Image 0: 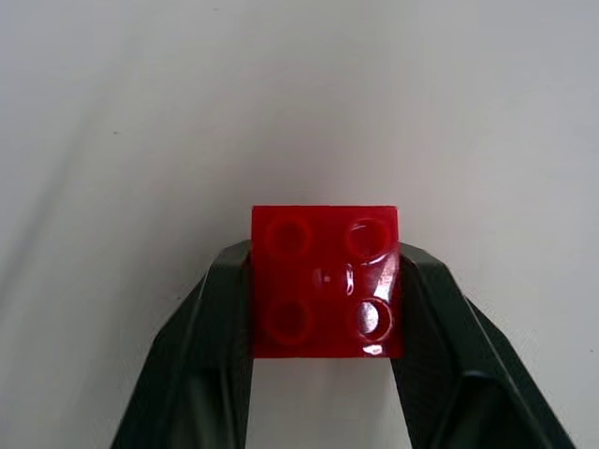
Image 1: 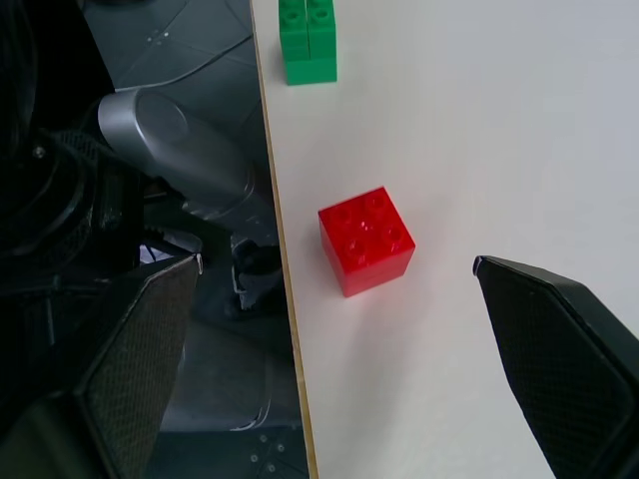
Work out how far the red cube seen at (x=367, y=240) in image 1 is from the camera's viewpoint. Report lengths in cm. 16.4
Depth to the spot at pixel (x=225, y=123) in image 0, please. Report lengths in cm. 13.2
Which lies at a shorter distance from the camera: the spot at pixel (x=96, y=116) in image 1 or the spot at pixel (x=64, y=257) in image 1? spot at pixel (x=64, y=257) in image 1
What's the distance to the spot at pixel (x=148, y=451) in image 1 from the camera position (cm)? 7.1
